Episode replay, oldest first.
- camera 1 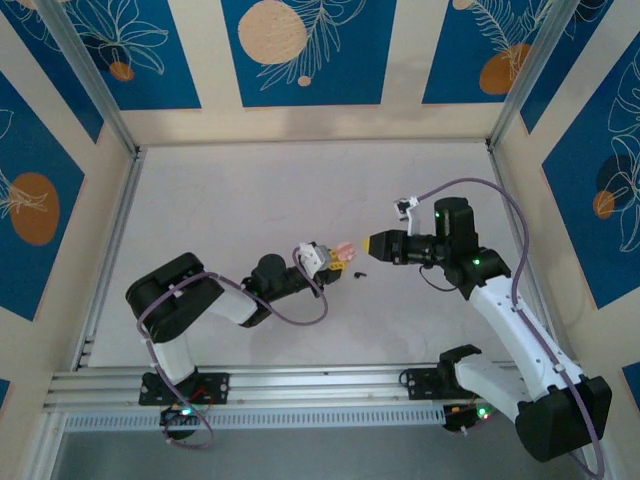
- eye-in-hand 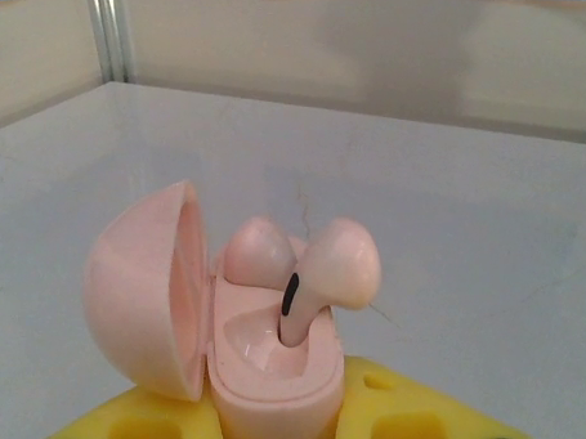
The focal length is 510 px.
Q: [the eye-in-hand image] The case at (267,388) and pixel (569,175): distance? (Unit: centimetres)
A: 45
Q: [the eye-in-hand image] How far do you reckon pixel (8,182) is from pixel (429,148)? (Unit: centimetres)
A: 40
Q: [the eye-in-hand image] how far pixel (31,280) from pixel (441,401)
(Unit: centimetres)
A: 32
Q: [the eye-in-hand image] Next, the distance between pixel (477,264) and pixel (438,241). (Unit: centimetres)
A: 3
